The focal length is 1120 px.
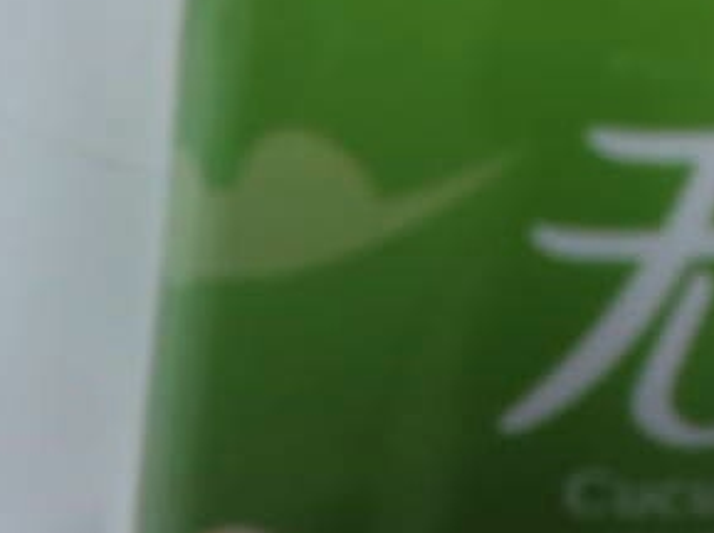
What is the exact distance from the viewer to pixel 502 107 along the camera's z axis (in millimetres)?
57

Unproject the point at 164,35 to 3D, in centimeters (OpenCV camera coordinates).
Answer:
(-2.3, -2.7, 13.7)

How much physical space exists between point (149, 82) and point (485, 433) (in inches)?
3.57

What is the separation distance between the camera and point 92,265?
14.4 cm

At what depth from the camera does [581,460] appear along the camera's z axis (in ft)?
0.192

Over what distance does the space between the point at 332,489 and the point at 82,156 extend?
0.090 metres

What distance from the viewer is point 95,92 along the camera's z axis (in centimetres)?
14.0

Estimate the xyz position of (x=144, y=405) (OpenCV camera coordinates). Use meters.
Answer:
(-0.026, 0.017, 0.147)

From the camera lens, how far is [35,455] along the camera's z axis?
151mm

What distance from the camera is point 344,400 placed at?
0.200 ft

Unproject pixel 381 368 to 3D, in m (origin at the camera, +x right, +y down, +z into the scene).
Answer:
(0.001, 0.005, 0.060)

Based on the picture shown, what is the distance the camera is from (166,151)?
0.139 m

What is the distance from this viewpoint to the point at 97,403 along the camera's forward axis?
0.485 feet

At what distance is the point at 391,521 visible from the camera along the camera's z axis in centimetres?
6.0
